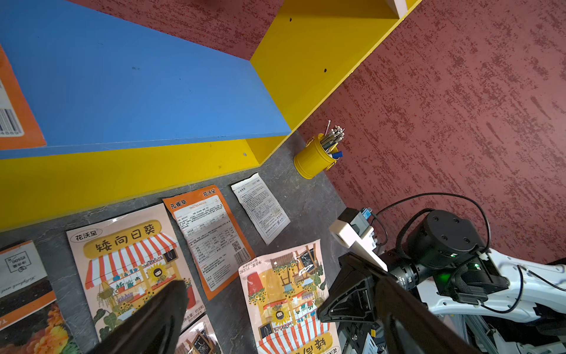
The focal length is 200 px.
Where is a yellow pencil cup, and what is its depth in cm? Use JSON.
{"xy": [311, 160], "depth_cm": 61.2}
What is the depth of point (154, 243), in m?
0.301
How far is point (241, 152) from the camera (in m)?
0.509
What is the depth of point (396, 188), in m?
0.692
